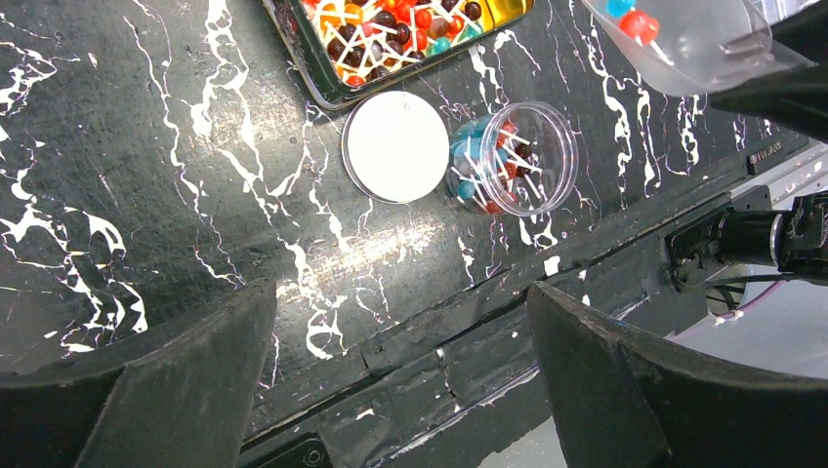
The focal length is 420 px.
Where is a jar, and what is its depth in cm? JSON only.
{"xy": [513, 148], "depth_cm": 36.1}
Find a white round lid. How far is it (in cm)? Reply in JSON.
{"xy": [397, 136], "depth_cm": 31.4}
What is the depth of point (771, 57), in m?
0.224
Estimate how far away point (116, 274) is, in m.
0.253
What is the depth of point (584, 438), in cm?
10.3
